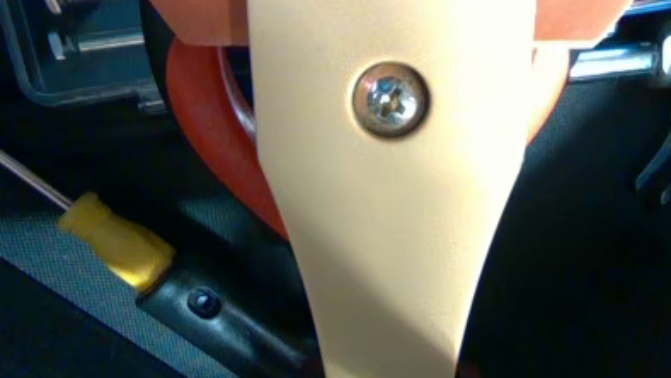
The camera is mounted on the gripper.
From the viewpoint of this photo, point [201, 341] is 5in away.
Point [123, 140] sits 5in from the camera.
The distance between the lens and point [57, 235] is 6in.
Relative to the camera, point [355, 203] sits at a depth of 3in.
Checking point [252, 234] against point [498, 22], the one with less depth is point [498, 22].
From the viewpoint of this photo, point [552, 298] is 6in away.
